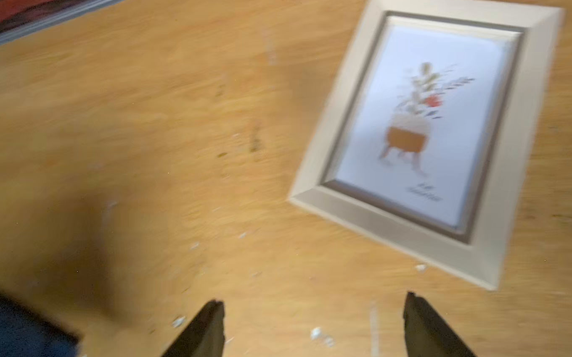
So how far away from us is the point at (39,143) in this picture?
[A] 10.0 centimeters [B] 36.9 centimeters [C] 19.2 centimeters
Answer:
[B] 36.9 centimeters
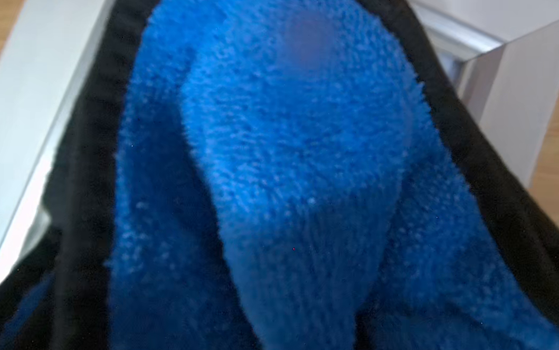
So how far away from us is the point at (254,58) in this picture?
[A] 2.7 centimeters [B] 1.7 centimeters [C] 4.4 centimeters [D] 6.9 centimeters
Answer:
[D] 6.9 centimeters
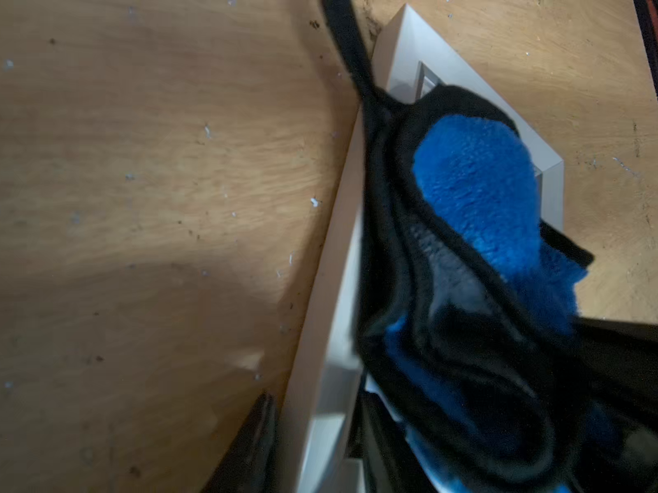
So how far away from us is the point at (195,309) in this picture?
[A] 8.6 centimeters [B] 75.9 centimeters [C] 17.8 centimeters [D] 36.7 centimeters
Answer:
[A] 8.6 centimeters
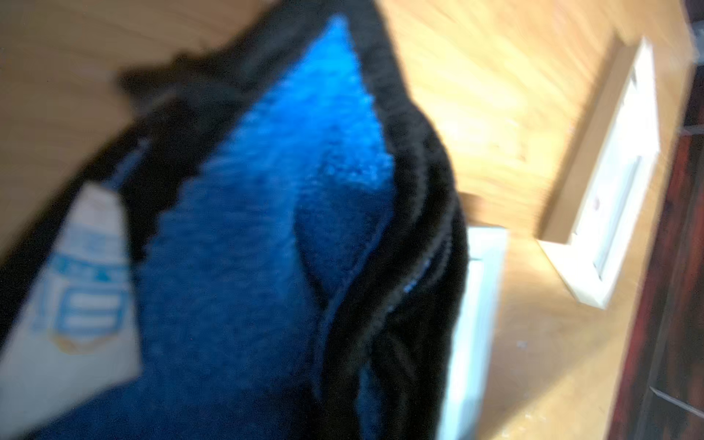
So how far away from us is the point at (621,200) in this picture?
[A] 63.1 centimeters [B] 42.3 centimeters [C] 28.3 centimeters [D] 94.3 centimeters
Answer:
[C] 28.3 centimeters
